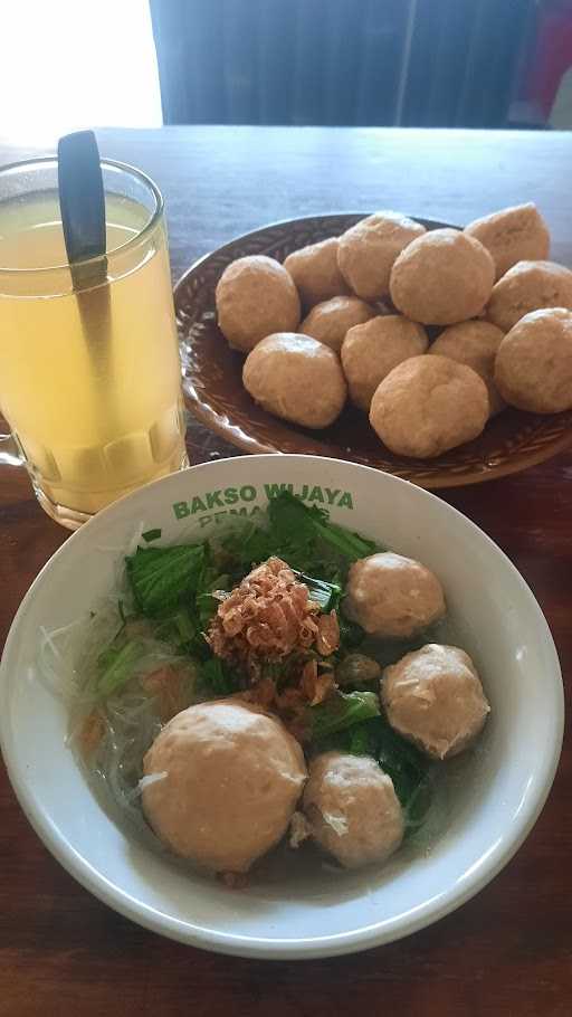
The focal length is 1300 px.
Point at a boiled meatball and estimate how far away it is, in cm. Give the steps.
Location: (222, 785)
Opposite edges: (200, 863), (247, 704)
Apparent span = sqrt((247 - 200)^2 + (863 - 704)^2) = 166 px
True span: about 5.2 cm
Depth = focal length * true span / apparent span = 1300 * 5.2 / 166 = 40.7 cm
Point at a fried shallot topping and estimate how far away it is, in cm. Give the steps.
Location: (266, 618)
Opposite edges: (212, 650), (308, 593)
Apparent span = sqrt((308 - 212)^2 + (650 - 593)^2) = 112 px
True span: about 3.9 cm
Depth = focal length * true span / apparent span = 1300 * 3.9 / 112 = 45.3 cm
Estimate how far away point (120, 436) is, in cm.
53.6
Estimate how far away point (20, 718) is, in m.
0.416
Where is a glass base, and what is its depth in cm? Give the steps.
Location: (74, 513)
Opposite edges: (46, 513), (189, 465)
Apparent span = sqrt((189 - 46)^2 + (513 - 465)^2) = 151 px
True span: about 6.5 cm
Depth = focal length * true span / apparent span = 1300 * 6.5 / 151 = 56.0 cm
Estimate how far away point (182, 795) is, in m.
0.410
